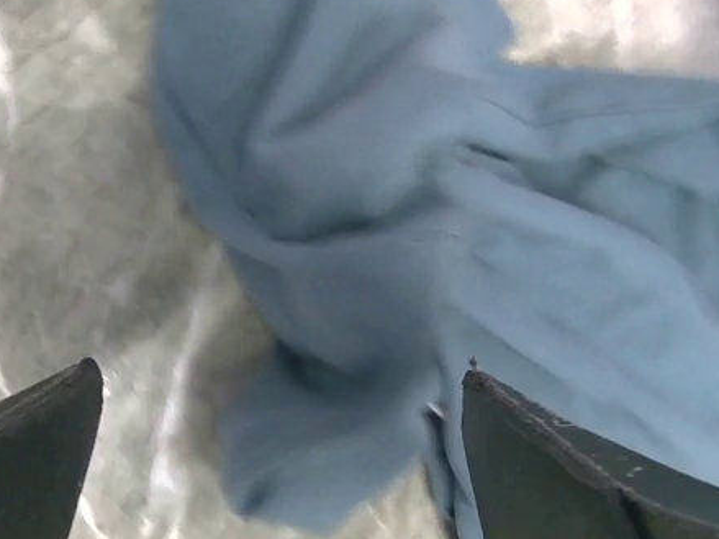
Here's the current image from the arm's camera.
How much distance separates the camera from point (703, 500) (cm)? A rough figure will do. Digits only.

8

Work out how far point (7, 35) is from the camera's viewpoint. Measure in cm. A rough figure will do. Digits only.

17

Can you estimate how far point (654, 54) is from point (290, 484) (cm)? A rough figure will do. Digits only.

26

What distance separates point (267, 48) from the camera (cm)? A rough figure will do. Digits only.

19

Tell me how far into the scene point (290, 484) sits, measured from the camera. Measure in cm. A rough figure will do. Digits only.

20

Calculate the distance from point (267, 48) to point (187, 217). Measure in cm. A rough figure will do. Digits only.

6

